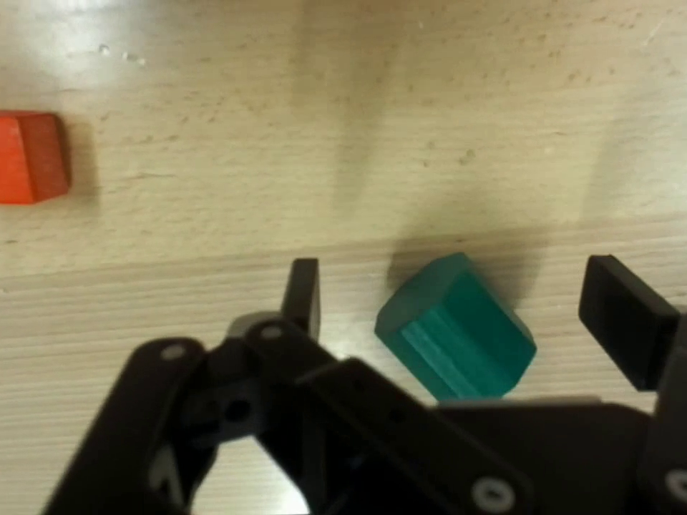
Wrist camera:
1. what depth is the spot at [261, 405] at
117mm
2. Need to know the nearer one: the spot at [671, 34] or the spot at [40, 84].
The spot at [671, 34]
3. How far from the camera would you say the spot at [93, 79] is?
182mm
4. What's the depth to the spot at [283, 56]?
170mm
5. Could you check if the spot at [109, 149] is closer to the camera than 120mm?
No
